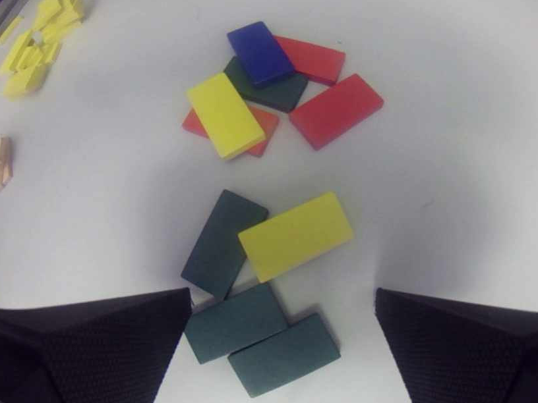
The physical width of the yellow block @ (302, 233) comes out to 2 cm.
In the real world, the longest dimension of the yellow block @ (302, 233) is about 4 cm.
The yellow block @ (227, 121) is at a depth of 12 cm.
